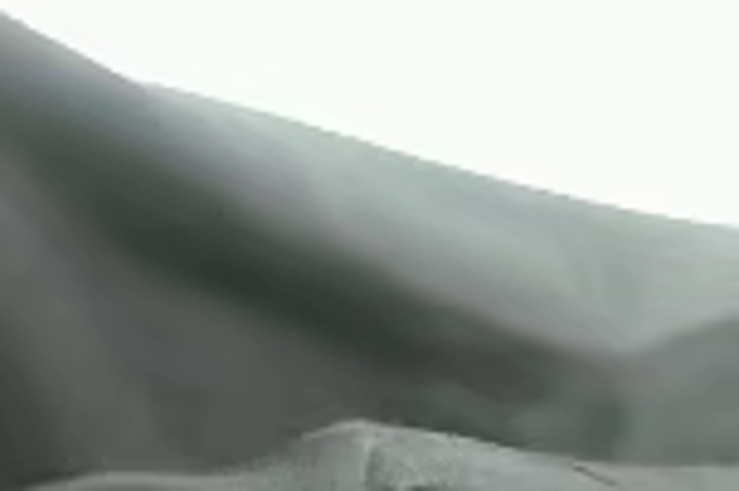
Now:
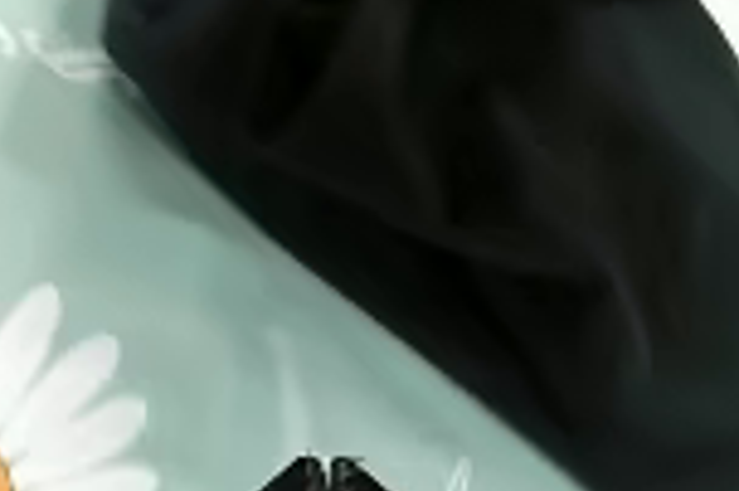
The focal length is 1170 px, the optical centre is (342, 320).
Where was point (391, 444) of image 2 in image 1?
out of view
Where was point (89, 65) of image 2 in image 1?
out of view
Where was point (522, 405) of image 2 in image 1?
out of view
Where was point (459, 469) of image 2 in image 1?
out of view
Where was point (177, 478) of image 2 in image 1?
out of view
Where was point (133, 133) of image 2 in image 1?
out of view
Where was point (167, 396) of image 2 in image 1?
out of view
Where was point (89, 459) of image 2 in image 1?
out of view
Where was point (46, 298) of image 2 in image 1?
out of view
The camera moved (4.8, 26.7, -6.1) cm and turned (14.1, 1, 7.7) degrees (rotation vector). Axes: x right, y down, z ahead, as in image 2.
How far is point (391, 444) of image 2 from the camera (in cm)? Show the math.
Same point in image 1: out of view, so can't triangulate
Depth ~ 37.9 cm
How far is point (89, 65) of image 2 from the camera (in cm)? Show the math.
Same point in image 1: out of view, so can't triangulate
Depth ~ 30.2 cm
